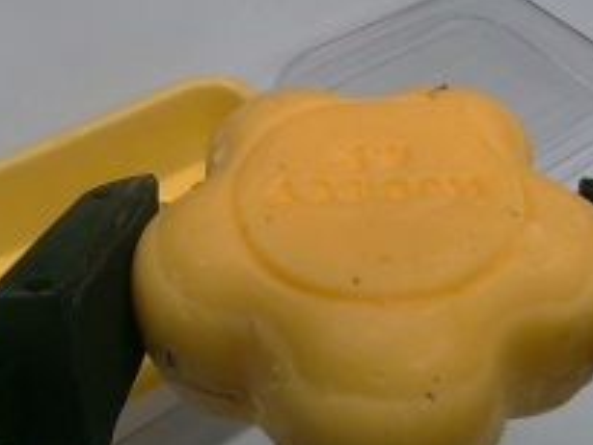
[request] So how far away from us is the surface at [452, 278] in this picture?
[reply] 6.9 cm
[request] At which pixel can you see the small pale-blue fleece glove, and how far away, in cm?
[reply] Not found
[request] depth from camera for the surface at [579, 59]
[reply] 28.4 cm
